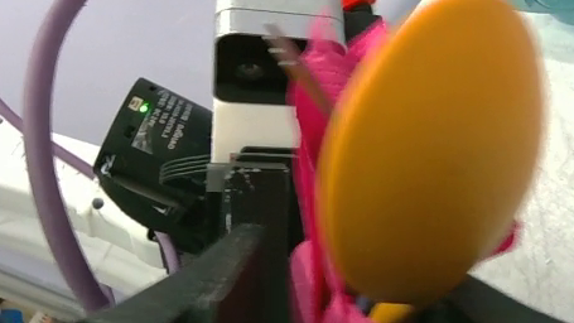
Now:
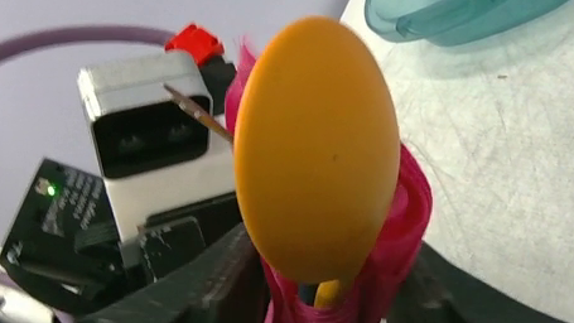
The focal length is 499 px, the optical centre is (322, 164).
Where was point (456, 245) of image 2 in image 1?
[533, 245]
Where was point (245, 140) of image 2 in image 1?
moved
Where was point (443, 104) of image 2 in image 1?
[551, 88]
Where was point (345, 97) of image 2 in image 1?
moved
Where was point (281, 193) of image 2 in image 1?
moved
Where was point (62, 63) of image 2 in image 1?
out of view
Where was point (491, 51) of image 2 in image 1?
out of view
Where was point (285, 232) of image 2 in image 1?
moved
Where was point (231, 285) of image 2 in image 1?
on the gripper
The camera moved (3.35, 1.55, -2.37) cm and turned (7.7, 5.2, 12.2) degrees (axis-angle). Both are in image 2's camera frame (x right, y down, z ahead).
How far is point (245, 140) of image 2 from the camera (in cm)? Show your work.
Match in image 1: it moved, so can't triangulate
Depth ≈ 7.8 cm
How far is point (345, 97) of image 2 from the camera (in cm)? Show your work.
Match in image 1: it moved, so can't triangulate
Depth ≈ 8.1 cm
